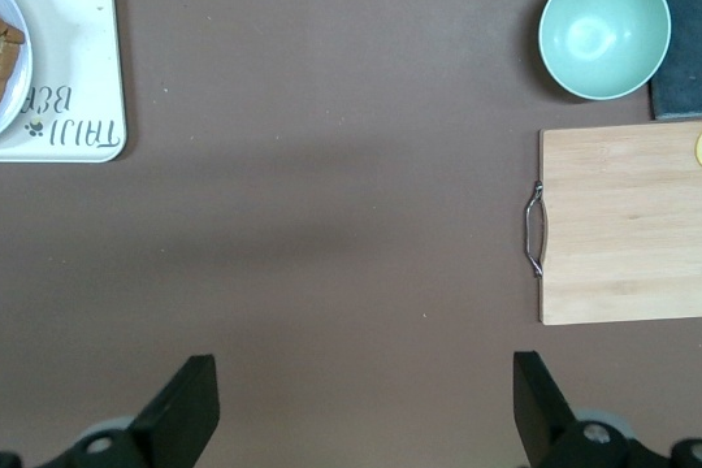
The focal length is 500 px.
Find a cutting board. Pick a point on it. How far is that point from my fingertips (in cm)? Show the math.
Where the fingertips would meet: at (367, 360), depth ≈ 16.4 cm
Cutting board: at (645, 239), depth ≈ 58.2 cm
Forward = object depth - fingertip depth = 58.2 - 16.4 = 41.8 cm
Right of the fingertips ≈ 29.5 cm
Down from the fingertips ≈ 1.3 cm
Distance = sqrt(forward^2 + right^2 + down^2) = sqrt(41.8^2 + 29.5^2 + 1.3^2) = 51.2 cm
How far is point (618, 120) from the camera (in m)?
0.567
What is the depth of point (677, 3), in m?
0.540
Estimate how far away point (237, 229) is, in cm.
59.1
